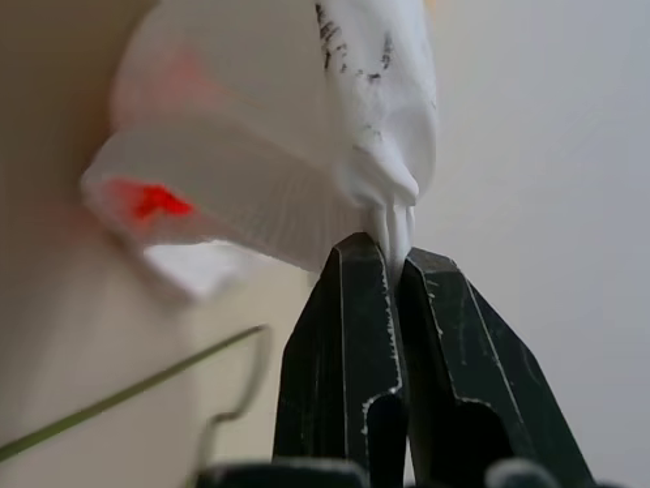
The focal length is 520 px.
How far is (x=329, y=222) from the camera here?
10.2 cm

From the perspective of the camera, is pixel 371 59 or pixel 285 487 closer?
pixel 285 487

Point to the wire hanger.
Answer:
(106, 405)

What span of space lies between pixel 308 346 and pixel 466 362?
0.020m

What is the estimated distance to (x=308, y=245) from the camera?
0.111 m

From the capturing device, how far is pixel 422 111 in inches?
3.34

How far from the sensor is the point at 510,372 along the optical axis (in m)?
0.062

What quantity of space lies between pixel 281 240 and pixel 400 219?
4.1cm

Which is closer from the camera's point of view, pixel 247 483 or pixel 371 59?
pixel 247 483

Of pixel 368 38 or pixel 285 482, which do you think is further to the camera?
pixel 368 38

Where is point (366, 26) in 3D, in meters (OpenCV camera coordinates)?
(0.006, -0.033, 0.076)

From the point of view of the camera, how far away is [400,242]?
85 mm

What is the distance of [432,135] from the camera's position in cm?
8.9

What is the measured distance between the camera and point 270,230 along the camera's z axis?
121 millimetres

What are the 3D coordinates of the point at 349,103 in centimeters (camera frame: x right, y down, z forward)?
(0.4, -2.1, 7.8)

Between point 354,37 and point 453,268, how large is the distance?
0.123 ft

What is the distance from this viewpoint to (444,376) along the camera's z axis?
0.200ft
